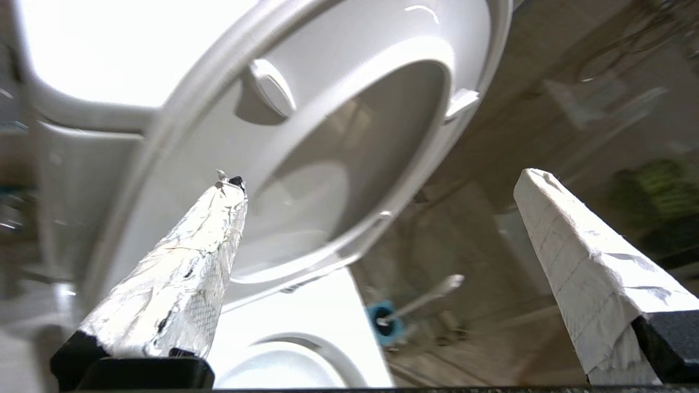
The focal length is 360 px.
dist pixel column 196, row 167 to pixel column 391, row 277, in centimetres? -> 110.0 cm
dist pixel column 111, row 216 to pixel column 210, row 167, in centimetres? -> 7.7 cm
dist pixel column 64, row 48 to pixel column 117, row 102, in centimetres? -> 4.3 cm
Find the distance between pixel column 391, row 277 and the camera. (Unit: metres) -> 1.274 m
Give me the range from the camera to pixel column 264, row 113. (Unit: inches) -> 9.1 in
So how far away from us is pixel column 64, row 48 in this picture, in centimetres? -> 20.5 cm
